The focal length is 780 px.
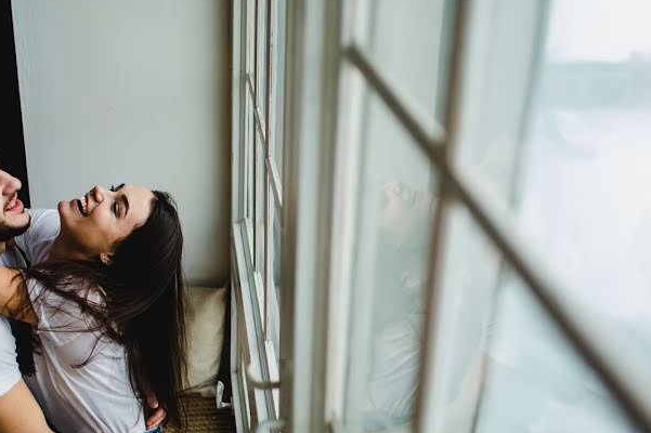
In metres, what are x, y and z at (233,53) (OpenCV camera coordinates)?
(-0.25, -0.45, 2.15)

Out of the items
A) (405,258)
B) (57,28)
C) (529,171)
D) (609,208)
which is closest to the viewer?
(609,208)

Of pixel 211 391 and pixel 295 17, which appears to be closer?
pixel 295 17

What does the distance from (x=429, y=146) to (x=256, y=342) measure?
1.22 meters

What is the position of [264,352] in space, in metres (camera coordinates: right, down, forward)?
(-0.13, 0.28, 1.61)

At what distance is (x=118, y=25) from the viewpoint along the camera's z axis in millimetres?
2152

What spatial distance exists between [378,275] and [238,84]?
148 cm

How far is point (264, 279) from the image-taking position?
5.26 feet

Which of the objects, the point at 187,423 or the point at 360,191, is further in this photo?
the point at 187,423

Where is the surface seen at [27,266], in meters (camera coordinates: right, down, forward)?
(-0.68, 0.11, 1.75)

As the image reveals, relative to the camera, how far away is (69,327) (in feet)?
5.30

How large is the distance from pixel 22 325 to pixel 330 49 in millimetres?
1147

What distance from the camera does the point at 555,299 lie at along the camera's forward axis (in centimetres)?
39

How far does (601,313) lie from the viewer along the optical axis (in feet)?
1.20

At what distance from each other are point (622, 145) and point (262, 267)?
1.43 m

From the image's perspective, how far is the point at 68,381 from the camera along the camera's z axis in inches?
67.2

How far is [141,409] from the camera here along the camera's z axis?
71.8 inches

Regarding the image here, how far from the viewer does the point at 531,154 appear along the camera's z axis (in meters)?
0.46

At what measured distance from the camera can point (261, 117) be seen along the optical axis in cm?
171

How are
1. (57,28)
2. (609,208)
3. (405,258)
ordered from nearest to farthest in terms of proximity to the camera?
(609,208) → (405,258) → (57,28)

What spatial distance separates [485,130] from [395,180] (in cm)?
22

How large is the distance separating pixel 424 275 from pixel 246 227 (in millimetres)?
1588

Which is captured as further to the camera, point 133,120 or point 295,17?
point 133,120
